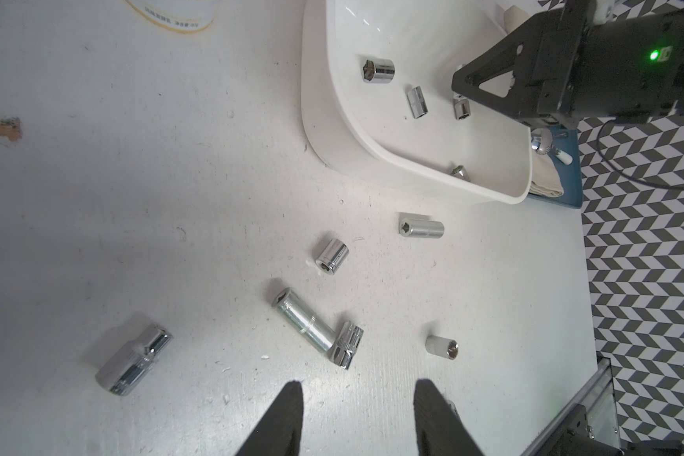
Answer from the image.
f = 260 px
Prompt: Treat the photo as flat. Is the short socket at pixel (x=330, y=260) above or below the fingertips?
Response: above

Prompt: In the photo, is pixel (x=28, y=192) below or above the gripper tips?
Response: above

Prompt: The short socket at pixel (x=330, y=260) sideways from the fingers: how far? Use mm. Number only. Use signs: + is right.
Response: -7

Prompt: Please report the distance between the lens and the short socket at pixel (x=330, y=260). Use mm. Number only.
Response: 193

